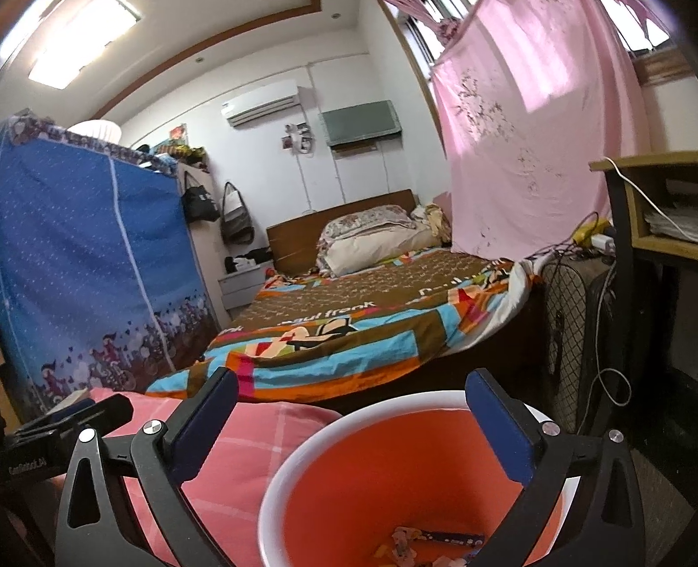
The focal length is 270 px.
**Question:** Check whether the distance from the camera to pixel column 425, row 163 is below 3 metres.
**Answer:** Yes.

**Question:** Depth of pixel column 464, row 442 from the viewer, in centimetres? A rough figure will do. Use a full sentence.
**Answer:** Relative to the camera, pixel column 464, row 442 sits at a depth of 26 centimetres.

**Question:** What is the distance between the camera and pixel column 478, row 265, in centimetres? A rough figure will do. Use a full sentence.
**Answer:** Pixel column 478, row 265 sits 109 centimetres from the camera.

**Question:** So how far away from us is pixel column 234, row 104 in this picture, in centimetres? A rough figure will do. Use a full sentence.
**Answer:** The distance from the camera to pixel column 234, row 104 is 211 centimetres.

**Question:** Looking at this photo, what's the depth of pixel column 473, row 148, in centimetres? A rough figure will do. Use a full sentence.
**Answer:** Along the camera's viewing axis, pixel column 473, row 148 is 121 centimetres out.

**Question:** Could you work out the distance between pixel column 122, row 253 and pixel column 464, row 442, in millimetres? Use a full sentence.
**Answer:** A straight line from pixel column 122, row 253 to pixel column 464, row 442 would be 1456 millimetres long.

